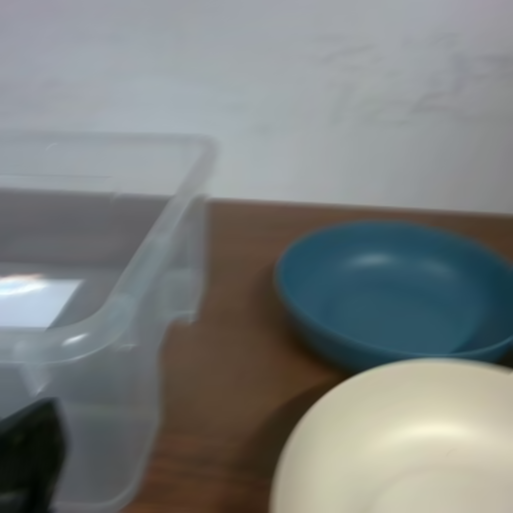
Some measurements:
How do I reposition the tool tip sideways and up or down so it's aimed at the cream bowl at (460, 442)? 10.5 centimeters right, 14.8 centimeters down.
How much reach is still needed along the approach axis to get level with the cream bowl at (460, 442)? 13.6 centimeters.
